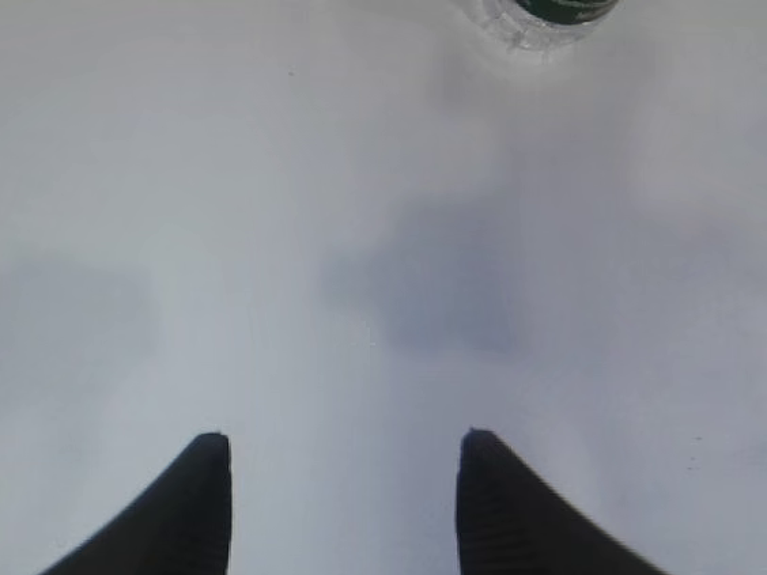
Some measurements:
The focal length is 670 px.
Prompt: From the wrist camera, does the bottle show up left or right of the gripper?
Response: Should be right.

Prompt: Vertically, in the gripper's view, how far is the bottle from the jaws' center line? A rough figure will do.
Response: 8 centimetres up.

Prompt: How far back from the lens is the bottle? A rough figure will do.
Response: The camera is 29 centimetres from the bottle.

